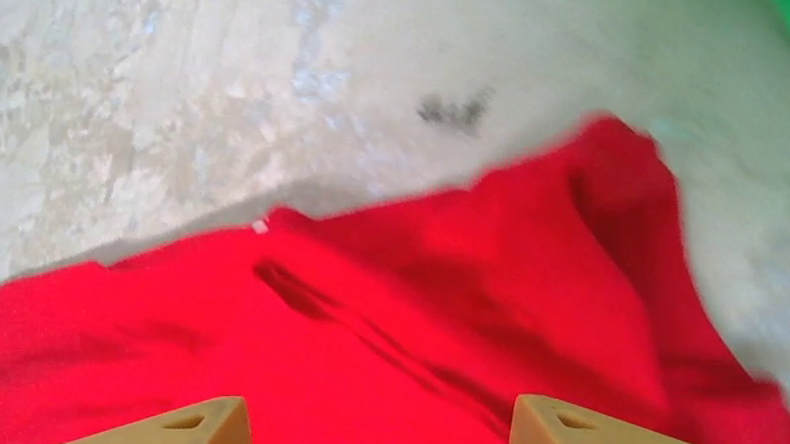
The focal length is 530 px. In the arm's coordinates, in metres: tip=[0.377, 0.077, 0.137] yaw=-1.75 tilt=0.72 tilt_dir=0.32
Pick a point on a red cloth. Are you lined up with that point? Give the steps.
Red cloth: pixel (382, 334)
Spot straight below the gripper: (492, 369)
Error right in the picture ≈ -0.043 m
Error up in the picture ≈ 0.012 m
Picture right, in the arm's axes = (cos(yaw), sin(yaw)) = (cos(-1.75), sin(-1.75)) = (-0.178, -0.984)
Picture up, in the arm's axes = (-sin(yaw), cos(yaw)) = (0.984, -0.178)
Move = error right × picture right + error up × picture up = -0.043 × (-0.178, -0.984) + 0.012 × (0.984, -0.178) = (0.019, 0.040) m
Goal = tip + move = (0.377, 0.077) + (0.019, 0.040) = (0.396, 0.117) m
Distance to move = √(0.019² + 0.040²) = 0.044 m
Lined up (within 0.02 m)? 0.044 ≥ 0.02, so no
